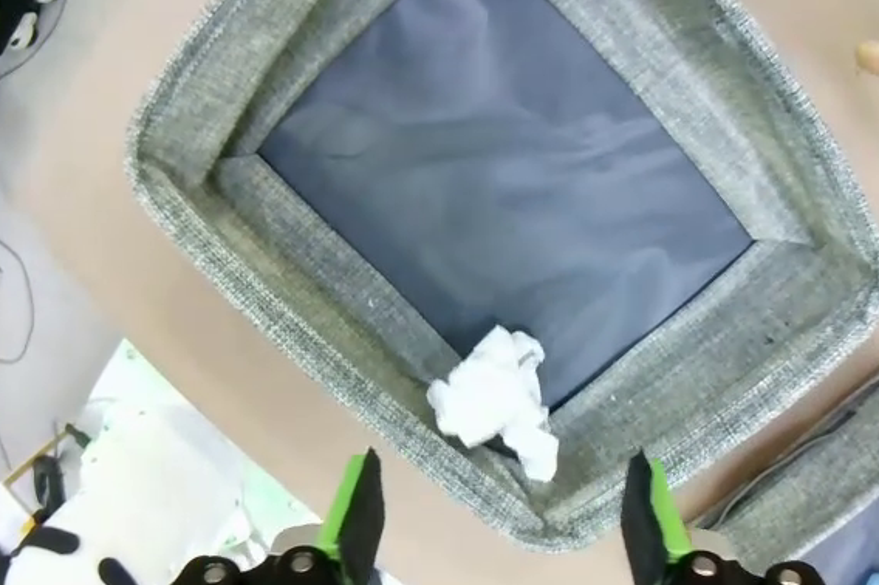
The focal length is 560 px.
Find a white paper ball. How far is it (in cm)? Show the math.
Pixel: (495, 404)
Edges: (485, 442), (538, 342)
Size in pixels = √((538 − 485)² + (442 − 342)²) = 113 px
True size ≈ 5.7 cm
Distance from the camera = focal length × true size / size in pixels = 560 × 5.7 / 113 = 28.2 cm
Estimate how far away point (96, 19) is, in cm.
24.3
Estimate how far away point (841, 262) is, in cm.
22.5
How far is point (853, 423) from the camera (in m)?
0.278
